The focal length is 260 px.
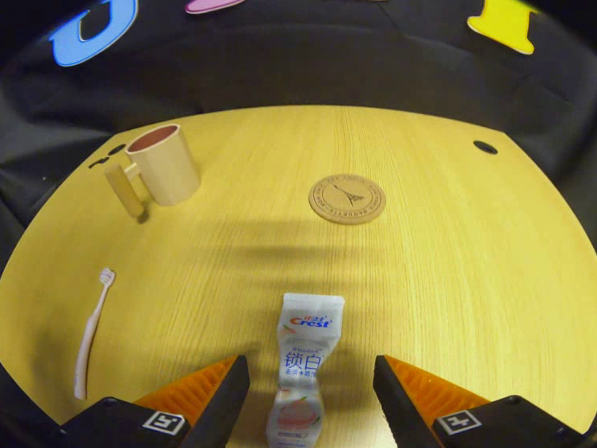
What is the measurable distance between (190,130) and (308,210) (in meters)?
0.411

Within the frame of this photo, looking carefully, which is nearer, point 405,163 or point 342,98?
point 405,163

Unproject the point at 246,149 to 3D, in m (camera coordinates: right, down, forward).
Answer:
(-0.089, -0.146, 0.416)

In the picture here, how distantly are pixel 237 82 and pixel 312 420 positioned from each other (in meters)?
0.652

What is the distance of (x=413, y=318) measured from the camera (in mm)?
190

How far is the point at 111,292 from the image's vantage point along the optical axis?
226 millimetres

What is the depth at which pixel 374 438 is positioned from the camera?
4.56 inches

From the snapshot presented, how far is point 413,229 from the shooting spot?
0.866 feet

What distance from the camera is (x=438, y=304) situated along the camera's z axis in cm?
19.6

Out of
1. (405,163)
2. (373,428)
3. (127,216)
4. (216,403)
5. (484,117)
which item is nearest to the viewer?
(216,403)

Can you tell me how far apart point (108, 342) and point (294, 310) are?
0.206m

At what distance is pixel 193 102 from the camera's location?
1.783 ft

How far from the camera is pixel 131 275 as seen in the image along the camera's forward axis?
0.796 feet

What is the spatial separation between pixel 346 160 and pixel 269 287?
24.8 cm

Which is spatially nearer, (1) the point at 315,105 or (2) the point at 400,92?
(2) the point at 400,92

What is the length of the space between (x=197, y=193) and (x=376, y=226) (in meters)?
0.243

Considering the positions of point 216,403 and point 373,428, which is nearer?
point 216,403

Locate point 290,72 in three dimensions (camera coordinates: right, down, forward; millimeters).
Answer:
(-21, -376, 464)

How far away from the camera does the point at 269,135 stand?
0.450 metres

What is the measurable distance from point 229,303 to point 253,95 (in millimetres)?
532

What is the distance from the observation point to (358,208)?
286 millimetres

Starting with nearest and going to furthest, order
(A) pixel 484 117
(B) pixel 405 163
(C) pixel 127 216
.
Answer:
(C) pixel 127 216
(B) pixel 405 163
(A) pixel 484 117

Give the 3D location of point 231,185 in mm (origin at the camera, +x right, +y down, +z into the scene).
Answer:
(-93, -62, 343)
